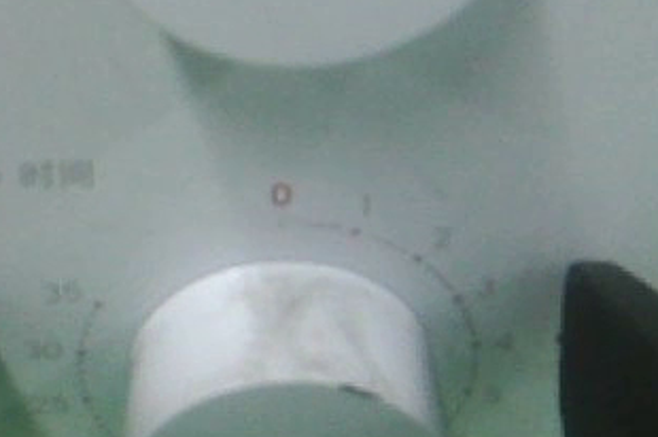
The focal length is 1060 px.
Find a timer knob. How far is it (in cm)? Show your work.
Location: (285, 414)
Edges: (126, 424), (442, 424)
Apparent size = 442 - 126 = 316 px
Real size ~ 3.4 cm
Distance = focal length * real size / apparent size = 1060 * 3.4 / 316 = 11.4 cm
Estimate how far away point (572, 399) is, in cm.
12.0
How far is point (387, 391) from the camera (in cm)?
11.2
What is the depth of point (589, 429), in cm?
11.5
